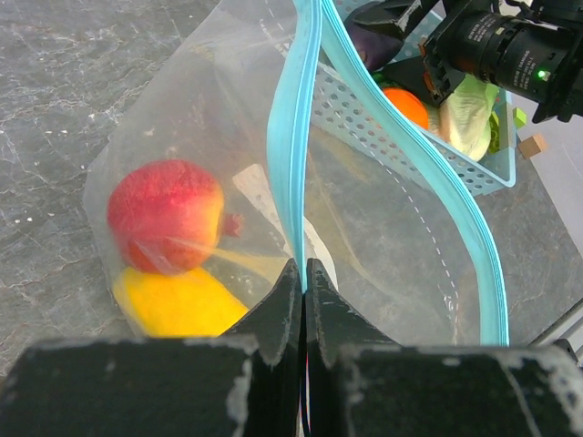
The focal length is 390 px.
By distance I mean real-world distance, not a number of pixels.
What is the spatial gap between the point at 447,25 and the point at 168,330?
0.35m

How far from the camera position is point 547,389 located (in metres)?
0.03

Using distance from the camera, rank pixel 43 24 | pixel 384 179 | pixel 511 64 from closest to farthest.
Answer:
pixel 511 64 → pixel 43 24 → pixel 384 179

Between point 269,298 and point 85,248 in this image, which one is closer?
point 269,298

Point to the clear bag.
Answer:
[219,100]

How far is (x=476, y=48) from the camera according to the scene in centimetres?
34.4

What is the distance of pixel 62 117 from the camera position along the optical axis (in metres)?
0.33

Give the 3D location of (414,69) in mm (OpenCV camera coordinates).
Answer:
(139, -168, 437)

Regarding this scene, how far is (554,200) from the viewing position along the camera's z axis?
2.127ft

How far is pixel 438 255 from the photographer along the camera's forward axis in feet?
1.53

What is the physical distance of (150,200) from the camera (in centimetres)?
24.9

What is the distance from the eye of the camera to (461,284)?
0.47 m

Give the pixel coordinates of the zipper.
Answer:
(291, 137)

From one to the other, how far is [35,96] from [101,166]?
0.246 ft

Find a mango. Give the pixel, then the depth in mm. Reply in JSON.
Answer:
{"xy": [178, 305], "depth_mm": 250}

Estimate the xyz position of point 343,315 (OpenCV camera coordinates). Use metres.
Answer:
(0.013, 0.023, 0.093)

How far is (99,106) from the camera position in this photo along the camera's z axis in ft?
1.13

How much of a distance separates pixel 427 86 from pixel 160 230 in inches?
12.59

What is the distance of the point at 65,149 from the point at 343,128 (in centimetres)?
26.5

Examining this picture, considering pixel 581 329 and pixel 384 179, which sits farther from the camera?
pixel 581 329
